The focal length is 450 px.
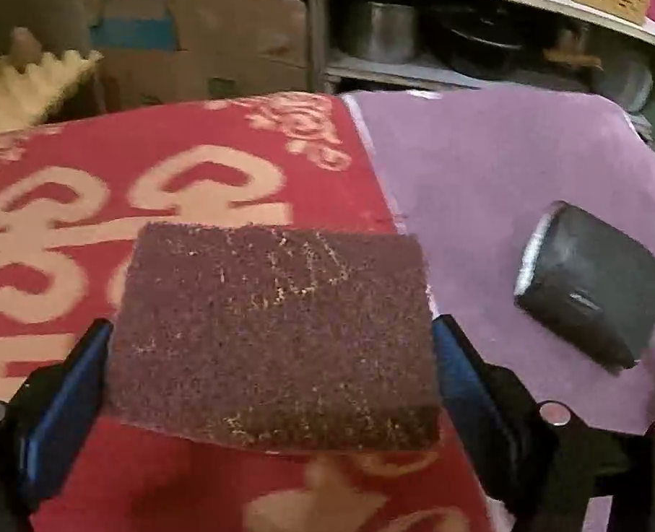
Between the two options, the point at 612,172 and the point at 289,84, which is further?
the point at 289,84

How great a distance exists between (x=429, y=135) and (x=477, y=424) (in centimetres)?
28.3

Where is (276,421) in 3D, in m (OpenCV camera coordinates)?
(-0.011, 0.036, 0.099)

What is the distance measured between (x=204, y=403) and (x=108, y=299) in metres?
0.141

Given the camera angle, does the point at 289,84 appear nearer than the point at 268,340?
No

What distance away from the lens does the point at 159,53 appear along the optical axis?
0.584m

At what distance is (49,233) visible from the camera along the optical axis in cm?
23.7

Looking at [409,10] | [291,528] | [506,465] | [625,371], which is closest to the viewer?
[506,465]

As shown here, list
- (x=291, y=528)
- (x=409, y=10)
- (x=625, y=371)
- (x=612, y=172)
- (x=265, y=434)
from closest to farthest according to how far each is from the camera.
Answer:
(x=265, y=434), (x=291, y=528), (x=625, y=371), (x=612, y=172), (x=409, y=10)

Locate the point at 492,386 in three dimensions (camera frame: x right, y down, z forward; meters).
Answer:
(0.034, 0.025, 0.086)

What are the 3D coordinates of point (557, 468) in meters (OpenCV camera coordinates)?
(0.039, 0.035, 0.062)

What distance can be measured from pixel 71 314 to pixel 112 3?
0.570 m

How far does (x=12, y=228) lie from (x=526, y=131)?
1.328 feet

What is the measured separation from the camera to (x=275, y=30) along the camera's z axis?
21.56 inches

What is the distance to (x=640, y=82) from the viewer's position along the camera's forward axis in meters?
0.679

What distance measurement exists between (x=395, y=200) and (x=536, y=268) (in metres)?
0.106

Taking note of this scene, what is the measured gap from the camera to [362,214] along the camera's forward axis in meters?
0.268

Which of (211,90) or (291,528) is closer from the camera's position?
(291,528)

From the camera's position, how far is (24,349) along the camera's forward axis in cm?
18.3

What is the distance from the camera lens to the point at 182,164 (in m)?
0.289

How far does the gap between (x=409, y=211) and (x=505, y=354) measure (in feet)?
0.353

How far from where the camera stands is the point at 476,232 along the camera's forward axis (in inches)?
10.35

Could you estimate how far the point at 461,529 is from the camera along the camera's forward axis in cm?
15.0
